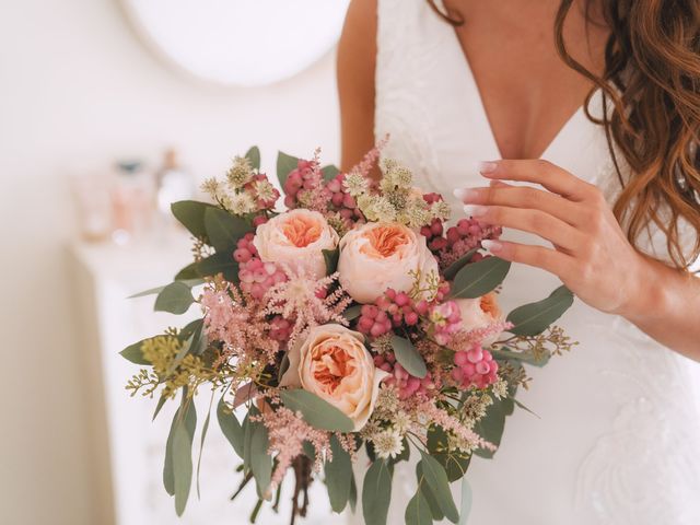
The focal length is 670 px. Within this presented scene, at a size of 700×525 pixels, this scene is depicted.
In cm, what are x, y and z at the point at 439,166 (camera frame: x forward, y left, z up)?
(92, -12, 13)

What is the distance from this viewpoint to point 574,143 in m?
0.83

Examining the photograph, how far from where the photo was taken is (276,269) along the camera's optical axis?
586 millimetres

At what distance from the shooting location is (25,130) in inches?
59.4

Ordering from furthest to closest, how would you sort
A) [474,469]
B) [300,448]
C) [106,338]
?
1. [106,338]
2. [474,469]
3. [300,448]

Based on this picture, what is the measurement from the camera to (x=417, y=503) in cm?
64

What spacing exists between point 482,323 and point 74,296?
128cm

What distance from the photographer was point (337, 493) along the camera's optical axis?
0.61 metres

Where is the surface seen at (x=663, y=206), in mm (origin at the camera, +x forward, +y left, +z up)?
(793, -374, 67)

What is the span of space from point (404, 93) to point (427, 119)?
0.05 metres

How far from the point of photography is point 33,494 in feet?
5.45

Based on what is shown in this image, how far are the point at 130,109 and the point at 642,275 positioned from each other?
1292 millimetres

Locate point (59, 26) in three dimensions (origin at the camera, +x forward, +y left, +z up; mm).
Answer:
(1499, 654, 531)

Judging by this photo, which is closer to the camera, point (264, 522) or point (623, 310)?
point (623, 310)

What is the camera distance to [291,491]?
1.74 metres

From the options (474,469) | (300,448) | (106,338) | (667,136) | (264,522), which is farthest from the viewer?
(264,522)

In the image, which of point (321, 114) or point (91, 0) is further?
point (321, 114)

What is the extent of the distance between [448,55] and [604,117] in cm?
24

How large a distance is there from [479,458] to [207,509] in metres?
0.93

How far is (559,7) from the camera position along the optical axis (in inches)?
33.8

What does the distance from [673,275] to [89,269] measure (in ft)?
3.72

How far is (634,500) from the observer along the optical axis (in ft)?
2.70

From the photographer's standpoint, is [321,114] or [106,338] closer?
[106,338]
